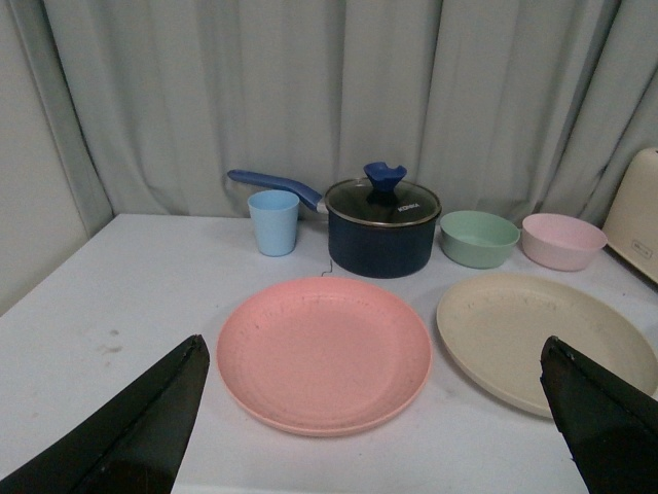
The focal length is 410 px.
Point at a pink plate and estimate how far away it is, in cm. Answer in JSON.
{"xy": [323, 355], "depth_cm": 45.4}
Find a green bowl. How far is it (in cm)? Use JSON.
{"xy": [491, 237], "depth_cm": 67.2}
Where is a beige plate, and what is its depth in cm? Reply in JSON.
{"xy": [497, 319], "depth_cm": 50.5}
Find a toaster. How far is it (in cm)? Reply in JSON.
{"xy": [631, 221], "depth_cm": 61.5}
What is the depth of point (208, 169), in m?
0.674
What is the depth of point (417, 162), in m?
0.657
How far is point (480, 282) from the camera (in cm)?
54.1
